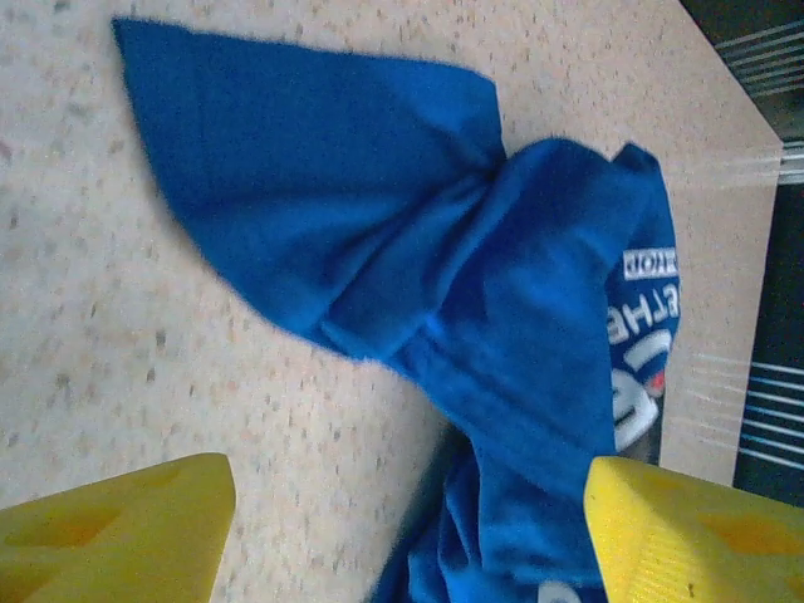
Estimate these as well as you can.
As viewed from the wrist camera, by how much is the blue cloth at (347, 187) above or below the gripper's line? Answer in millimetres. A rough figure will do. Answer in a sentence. That's 28 mm up, gripper frame.
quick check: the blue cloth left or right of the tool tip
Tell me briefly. The blue cloth? left.
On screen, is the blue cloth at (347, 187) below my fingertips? No.
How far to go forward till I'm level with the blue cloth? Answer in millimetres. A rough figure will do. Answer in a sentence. The blue cloth is 113 mm ahead.
